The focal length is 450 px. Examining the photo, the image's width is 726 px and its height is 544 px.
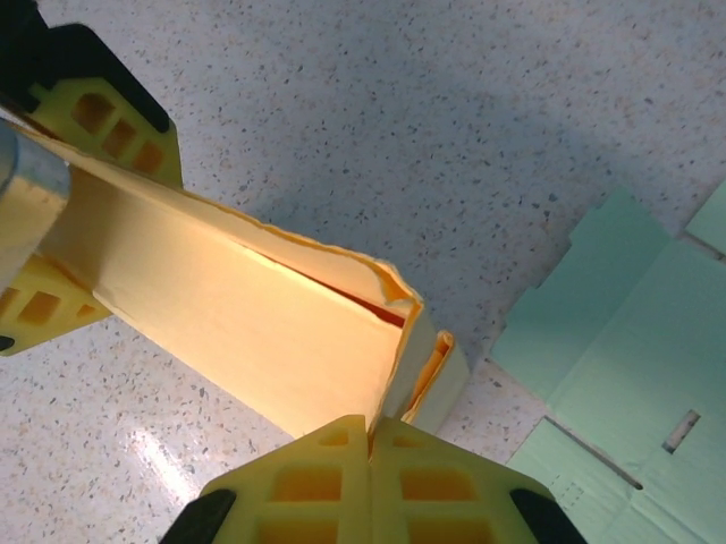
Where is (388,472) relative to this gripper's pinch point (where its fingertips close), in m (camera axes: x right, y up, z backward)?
(0.002, 0.005, 0.025)

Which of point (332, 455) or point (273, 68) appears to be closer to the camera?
point (332, 455)

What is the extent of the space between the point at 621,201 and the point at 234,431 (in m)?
0.21

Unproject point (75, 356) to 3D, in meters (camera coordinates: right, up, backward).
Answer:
(-0.171, -0.047, -0.260)

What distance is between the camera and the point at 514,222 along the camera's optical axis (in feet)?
0.73

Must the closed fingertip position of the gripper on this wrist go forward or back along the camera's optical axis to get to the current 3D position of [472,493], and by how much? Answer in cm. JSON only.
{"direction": "back", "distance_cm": 2.9}

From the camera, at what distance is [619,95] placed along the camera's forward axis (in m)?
0.23

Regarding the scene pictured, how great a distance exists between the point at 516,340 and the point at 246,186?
173 millimetres

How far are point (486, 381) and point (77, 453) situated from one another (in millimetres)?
225

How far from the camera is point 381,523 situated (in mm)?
56

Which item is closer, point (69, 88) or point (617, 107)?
point (69, 88)

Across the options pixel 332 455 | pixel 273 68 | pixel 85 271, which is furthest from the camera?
pixel 273 68

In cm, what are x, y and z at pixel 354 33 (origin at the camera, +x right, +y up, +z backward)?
(-0.6, 15.0, -27.2)

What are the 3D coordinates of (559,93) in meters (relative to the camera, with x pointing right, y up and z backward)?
(0.103, 0.097, -0.233)

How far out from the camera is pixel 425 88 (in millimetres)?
252

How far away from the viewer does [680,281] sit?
7.72 inches

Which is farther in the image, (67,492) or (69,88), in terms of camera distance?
(67,492)

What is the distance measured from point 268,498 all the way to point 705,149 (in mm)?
247

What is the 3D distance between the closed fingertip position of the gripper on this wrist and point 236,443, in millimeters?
157

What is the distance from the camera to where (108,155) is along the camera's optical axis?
5.19 inches

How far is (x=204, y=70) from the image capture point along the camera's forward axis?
0.959 feet

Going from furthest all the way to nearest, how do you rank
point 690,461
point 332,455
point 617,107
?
point 617,107 > point 690,461 > point 332,455

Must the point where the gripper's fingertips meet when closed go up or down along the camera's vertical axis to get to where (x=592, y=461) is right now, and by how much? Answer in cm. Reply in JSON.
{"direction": "down", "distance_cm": 4.4}

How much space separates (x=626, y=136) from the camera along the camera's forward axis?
219 millimetres

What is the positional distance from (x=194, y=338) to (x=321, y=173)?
0.485ft

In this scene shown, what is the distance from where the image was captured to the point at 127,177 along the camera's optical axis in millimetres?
129

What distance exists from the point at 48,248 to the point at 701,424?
259mm
